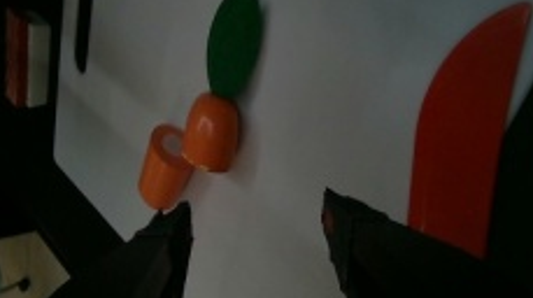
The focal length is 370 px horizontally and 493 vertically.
What would you say the width of the chunks is? Give it in centimetres. Write numbers in words. -> four centimetres
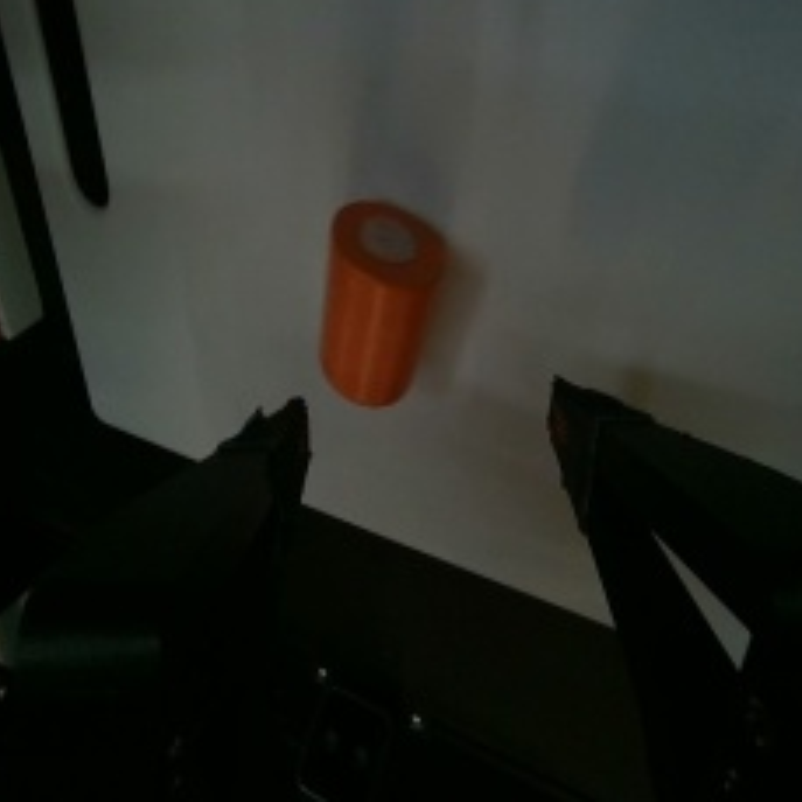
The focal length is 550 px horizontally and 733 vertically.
What would you say the width of the plain orange carrot chunk is? Give it in centimetres. Write numbers in words. -> three centimetres
